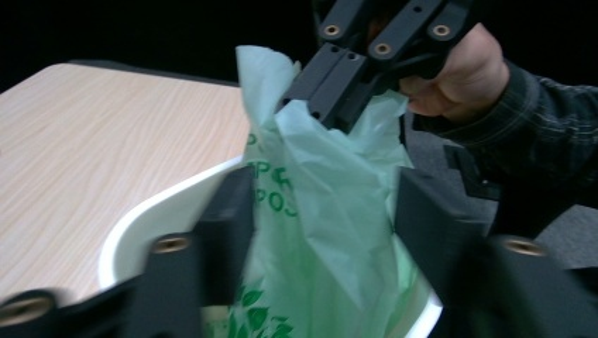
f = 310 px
**Question:** Which lies at a shorter distance from the camera: the bin near x=162, y=211 or the spot at pixel x=444, y=171?
**Answer:** Closer: the bin near x=162, y=211

**Question:** What's the z-distance of the bag near x=332, y=211 from the camera? A rough figure will do.
**Answer:** Approximately 0.09 m.

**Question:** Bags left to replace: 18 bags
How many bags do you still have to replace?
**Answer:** You still have 18 bags to replace.

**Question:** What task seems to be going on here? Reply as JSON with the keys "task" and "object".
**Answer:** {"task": "handling a bag in a bin", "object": "pale green plastic bag"}

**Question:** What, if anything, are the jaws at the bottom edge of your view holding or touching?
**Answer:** They are open on either side of a pale green plastic bag, and it isn't clear whether they are touching it.

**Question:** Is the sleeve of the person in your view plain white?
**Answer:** No, the sleeve is dark with a checked pattern.

**Question:** Is the spot at pixel x=66, y=55 more than 0.62 m from where the picture was taken?
**Answer:** Yes

